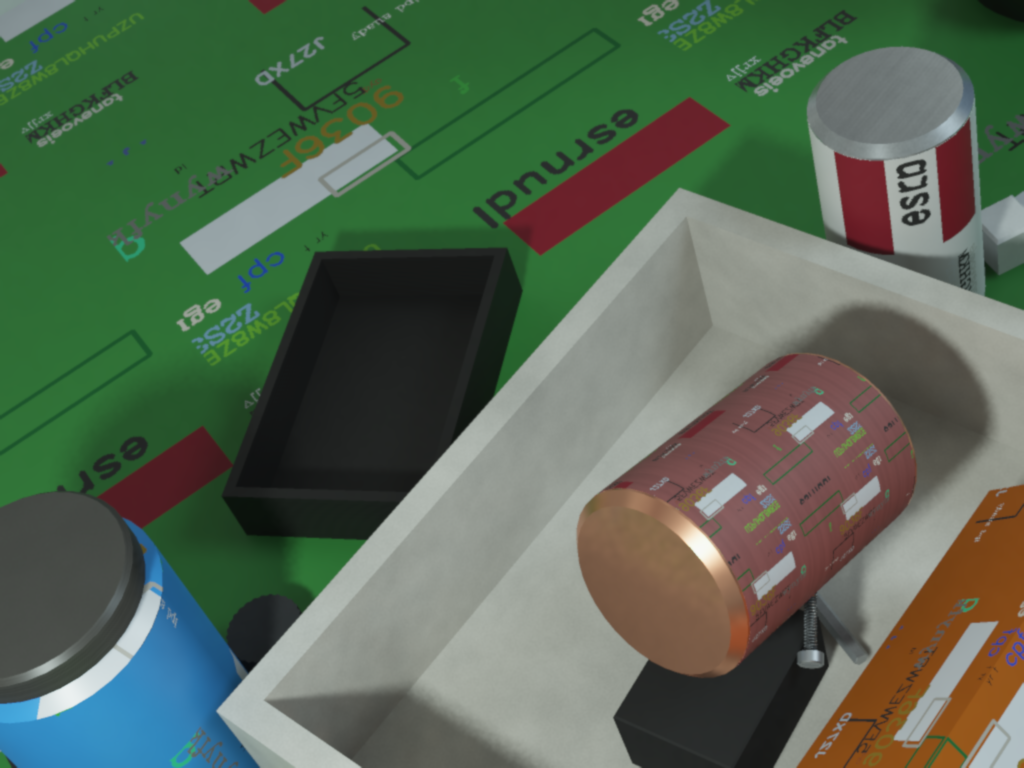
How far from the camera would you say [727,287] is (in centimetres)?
73.8

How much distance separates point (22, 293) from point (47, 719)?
0.399 meters

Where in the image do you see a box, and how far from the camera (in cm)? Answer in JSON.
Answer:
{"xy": [722, 708], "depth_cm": 60.1}

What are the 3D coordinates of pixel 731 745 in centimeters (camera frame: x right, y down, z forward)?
(7.8, 12.9, 59.0)

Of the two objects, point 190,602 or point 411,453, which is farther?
point 411,453

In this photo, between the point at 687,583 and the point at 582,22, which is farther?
the point at 582,22

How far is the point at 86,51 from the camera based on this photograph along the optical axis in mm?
1055

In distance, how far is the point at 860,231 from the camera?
0.686m

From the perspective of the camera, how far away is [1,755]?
0.719 m

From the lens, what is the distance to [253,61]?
39.46 inches

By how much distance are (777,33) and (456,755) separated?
444 millimetres

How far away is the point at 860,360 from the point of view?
712 mm

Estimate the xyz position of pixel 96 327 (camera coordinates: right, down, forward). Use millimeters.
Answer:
(-221, -30, 883)

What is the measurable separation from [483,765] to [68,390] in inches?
13.09

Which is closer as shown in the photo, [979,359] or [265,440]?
[979,359]

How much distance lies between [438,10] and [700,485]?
52.2 cm

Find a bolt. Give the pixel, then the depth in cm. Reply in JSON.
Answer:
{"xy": [810, 637], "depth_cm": 60.7}

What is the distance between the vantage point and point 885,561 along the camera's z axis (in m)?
0.667

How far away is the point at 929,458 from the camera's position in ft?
2.275
